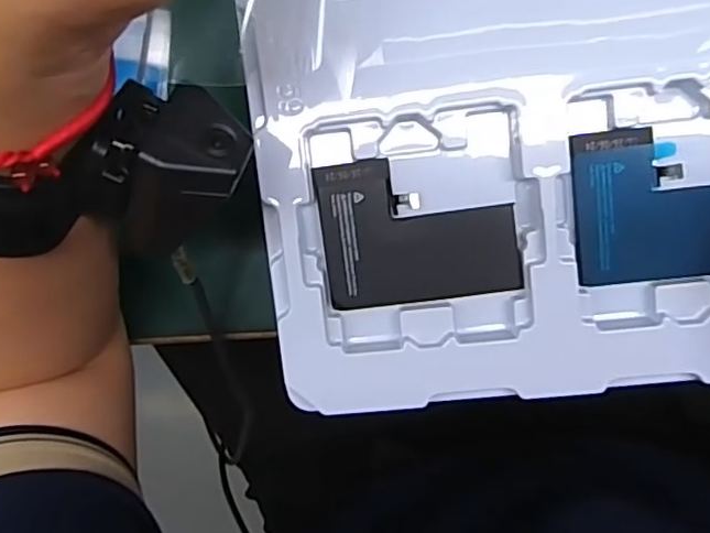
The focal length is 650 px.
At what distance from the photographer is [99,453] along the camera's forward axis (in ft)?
0.87

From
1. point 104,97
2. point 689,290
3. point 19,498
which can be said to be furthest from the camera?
point 689,290

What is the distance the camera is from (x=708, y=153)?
0.842 ft

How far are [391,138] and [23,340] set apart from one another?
6.44 inches

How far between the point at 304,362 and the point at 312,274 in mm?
36

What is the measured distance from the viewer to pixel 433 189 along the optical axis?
26.2 cm

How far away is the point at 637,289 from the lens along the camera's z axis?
0.876ft

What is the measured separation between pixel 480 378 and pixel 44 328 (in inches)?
6.81

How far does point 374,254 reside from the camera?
0.866ft

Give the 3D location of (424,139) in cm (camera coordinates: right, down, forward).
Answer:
(2.8, -5.1, 26.2)

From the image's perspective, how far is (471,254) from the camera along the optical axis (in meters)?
0.27

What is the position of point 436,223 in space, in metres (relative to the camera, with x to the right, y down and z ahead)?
(0.033, -0.018, 0.264)

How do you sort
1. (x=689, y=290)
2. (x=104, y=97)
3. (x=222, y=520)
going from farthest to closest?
(x=222, y=520)
(x=689, y=290)
(x=104, y=97)

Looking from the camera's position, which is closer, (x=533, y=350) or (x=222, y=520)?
(x=533, y=350)

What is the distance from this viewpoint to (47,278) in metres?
0.22

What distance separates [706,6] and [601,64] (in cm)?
4.0

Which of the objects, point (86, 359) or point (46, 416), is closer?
point (46, 416)

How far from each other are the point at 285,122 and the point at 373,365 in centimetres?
10.2

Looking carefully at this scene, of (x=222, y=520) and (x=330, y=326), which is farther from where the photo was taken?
(x=222, y=520)

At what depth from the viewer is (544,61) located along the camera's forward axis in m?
0.24

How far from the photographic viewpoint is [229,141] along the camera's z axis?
19.5cm

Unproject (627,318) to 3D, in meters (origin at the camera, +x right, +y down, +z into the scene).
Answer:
(0.108, 0.021, 0.265)

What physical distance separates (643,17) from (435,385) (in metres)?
0.16
